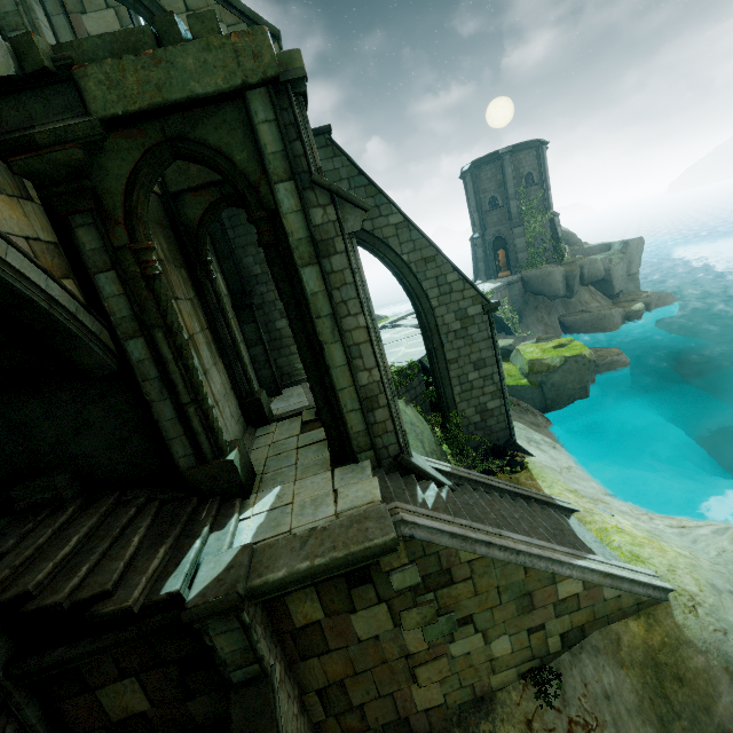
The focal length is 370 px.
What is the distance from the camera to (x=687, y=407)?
21.1m

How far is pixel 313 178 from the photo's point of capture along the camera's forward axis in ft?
21.2

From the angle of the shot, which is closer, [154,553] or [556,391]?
[154,553]

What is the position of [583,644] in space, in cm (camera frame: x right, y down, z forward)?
(407, 521, 688)

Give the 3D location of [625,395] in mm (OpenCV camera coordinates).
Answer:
(14001, 1576, 19781)

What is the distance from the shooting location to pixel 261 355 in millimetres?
14508

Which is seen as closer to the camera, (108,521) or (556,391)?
(108,521)

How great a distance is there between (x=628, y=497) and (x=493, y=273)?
24.3 meters

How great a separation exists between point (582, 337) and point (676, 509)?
19.4 m

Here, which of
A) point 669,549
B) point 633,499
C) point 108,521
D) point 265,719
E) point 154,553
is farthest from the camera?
point 633,499

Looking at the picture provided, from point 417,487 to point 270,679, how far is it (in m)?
3.92

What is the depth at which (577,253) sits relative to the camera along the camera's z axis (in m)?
33.4

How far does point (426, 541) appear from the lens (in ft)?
19.4

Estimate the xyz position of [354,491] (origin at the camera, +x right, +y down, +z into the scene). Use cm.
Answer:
(-22, 229, 668)

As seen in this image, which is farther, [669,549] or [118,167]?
[669,549]

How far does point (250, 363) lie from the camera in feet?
46.9

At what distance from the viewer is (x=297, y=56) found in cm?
618

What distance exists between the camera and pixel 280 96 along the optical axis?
20.2 ft

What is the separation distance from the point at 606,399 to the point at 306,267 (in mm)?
19147

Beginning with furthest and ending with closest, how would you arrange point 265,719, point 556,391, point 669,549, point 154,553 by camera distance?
point 556,391 → point 669,549 → point 154,553 → point 265,719

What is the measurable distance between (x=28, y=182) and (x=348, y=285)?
562 cm

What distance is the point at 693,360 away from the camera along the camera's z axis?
29516 millimetres

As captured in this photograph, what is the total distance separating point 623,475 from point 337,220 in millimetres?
13119
